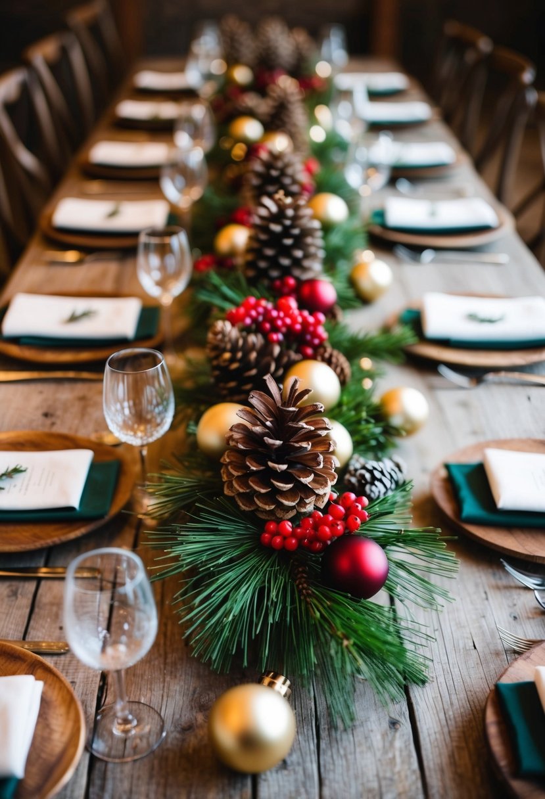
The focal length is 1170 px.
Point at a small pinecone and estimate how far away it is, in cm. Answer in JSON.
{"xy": [279, 455], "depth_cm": 115.3}
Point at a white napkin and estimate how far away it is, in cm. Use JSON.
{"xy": [110, 215], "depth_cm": 198.0}
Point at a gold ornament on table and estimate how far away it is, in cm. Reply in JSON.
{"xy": [253, 725], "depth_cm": 98.9}
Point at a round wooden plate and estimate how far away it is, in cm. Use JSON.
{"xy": [450, 237], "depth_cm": 194.5}
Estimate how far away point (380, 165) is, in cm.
197.6
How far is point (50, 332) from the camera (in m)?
1.592
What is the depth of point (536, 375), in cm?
154.4
